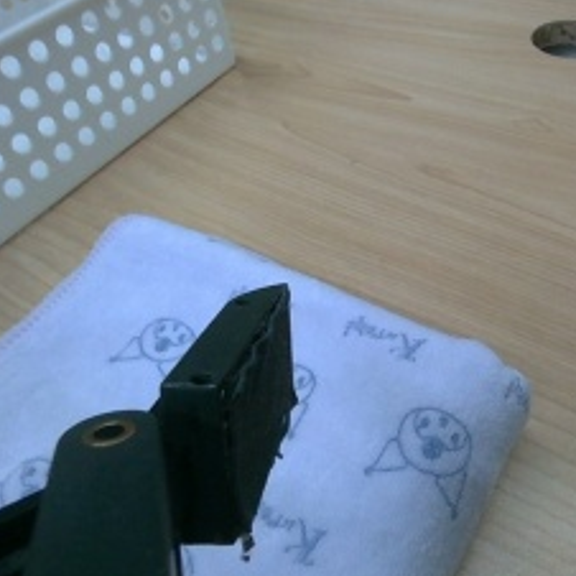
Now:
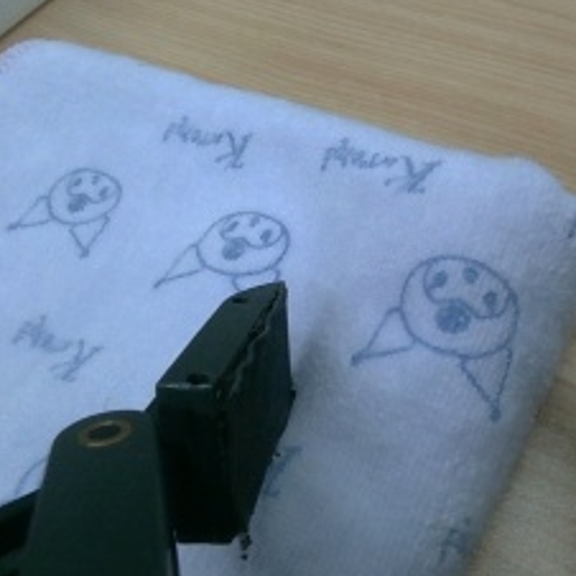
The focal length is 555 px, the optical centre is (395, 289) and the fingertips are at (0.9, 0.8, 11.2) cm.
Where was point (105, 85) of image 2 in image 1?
[184, 255]
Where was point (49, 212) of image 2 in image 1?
[141, 350]
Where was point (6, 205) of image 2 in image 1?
[108, 342]
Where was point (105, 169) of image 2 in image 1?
[183, 320]
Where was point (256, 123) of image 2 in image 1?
[297, 297]
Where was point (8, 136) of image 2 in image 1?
[111, 290]
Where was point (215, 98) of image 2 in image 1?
[267, 274]
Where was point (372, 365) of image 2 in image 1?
[379, 477]
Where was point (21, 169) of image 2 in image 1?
[120, 316]
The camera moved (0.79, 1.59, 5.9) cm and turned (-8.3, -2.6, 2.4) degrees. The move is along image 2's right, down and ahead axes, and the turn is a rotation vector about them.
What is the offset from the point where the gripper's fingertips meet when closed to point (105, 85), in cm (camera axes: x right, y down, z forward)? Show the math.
In image 1: (184, 255)
Lens distortion: small
Without the rotation = (184, 255) rotated by (8.3, 2.6, -2.4) degrees = (206, 183)
Parallax in x = 206 − 105 = 101 px
Pixels from centre = 206 − 395 = -189 px
Depth = (focal length × move right − pixels from centre × move ahead) / parallax = (555 × 0.79 − (-189) × 5.9) / 101 = (438.45 − (-1115.1)) / 101 = 1553.55 / 101 = 15.4 cm
Right of the camera = (x − centre x) × depth / focal length = (105 − 395) × 15.4 / 555 = -8.0 cm
Down from the camera = (y − centre y) × depth / focal length = (85 − 289) × 15.4 / 555 = -5.7 cm
Offset = (right, down, depth) − fingertips = (-8.0, -5.7, 15.4) − (0.9, 0.8, 11.2) = (-8.9, -6.5, 4.2) cm
If I closed now, would that point be between the fingertips? no
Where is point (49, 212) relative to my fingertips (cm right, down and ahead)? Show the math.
In image 1: (141, 350)
Lens distortion: small
Without the rotation = (141, 350) rotated by (8.3, 2.6, -2.4) degrees = (173, 279)
Parallax in x = 173 − 49 = 124 px
Pixels from centre = 173 − 395 = -222 px
Depth = (focal length × move right − pixels from centre × move ahead) / parallax = (555 × 0.79 − (-222) × 5.9) / 124 = (438.45 − (-1309.8)) / 124 = 1748.25 / 124 = 14.1 cm
Right of the camera = (x − centre x) × depth / focal length = (49 − 395) × 14.1 / 555 = -8.8 cm
Down from the camera = (y − centre y) × depth / focal length = (212 − 289) × 14.1 / 555 = -2.0 cm
Offset = (right, down, depth) − fingertips = (-8.8, -2.0, 14.1) − (0.9, 0.8, 11.2) = (-9.7, -2.8, 2.9) cm
If I closed now, would that point be between the fingertips? no
